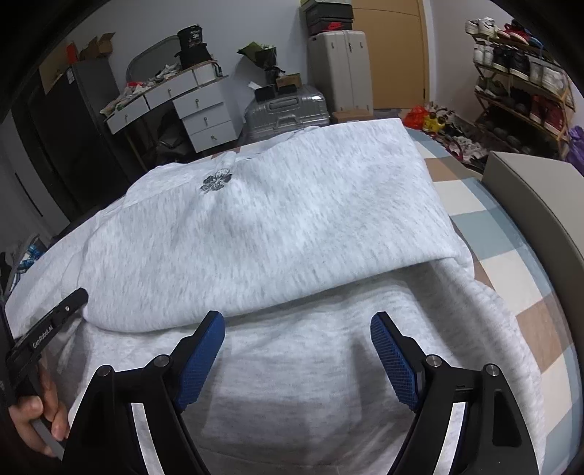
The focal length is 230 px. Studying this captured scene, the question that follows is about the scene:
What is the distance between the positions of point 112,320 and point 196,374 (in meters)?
0.165

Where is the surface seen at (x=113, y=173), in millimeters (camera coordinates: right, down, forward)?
(-1500, -662, 1300)

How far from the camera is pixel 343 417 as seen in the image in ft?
0.326

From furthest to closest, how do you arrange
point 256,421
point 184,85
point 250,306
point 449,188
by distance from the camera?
point 184,85 → point 449,188 → point 250,306 → point 256,421

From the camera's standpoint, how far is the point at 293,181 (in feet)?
0.661

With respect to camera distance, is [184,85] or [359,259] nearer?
[359,259]

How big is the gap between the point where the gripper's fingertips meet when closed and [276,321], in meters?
0.031

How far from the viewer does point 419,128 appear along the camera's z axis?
1.275 m

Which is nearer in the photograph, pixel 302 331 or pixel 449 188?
pixel 302 331

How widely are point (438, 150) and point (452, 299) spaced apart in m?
0.290

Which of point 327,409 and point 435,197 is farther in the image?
point 435,197

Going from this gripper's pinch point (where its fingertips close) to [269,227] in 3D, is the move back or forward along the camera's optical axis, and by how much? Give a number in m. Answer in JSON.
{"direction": "forward", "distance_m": 0.048}

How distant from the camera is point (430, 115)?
1.192m

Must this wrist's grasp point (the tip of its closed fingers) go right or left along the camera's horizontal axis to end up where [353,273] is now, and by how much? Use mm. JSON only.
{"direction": "right", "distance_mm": 33}

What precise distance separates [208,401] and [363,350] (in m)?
0.105

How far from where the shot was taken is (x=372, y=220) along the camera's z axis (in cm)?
15.0

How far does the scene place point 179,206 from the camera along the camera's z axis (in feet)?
0.707

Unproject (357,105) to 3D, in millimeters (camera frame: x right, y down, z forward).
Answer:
(402, -989, 1230)

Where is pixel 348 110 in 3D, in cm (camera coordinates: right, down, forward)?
(33.7, -95.0, 125.2)

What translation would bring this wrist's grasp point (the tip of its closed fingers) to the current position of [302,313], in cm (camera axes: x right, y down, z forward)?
(0.3, 0.5, 2.5)

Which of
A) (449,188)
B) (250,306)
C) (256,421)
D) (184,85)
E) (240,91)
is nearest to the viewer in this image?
(256,421)

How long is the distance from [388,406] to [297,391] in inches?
2.14

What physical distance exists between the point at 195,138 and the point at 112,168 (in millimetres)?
793

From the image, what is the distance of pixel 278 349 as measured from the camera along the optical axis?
139mm

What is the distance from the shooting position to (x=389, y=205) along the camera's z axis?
0.155m

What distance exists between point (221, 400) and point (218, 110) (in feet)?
5.134

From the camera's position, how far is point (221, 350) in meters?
0.144
